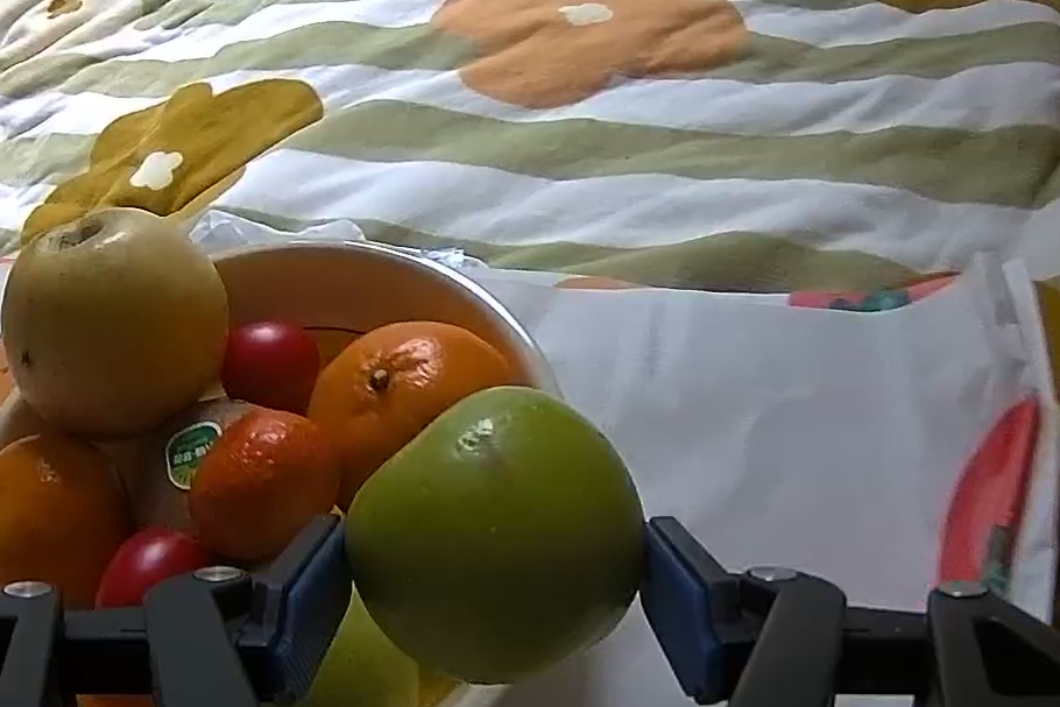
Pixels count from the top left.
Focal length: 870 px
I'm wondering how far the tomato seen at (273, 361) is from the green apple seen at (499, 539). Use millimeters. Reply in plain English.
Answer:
The segment joining the green apple seen at (499, 539) and the tomato seen at (273, 361) has a length of 169 mm.
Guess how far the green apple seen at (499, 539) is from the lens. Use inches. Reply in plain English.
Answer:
The z-distance from the camera to the green apple seen at (499, 539) is 4.7 in.
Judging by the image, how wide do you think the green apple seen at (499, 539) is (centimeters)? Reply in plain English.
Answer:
The green apple seen at (499, 539) is approximately 4.5 cm in width.
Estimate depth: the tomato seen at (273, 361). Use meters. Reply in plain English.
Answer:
The tomato seen at (273, 361) is at a depth of 0.273 m.
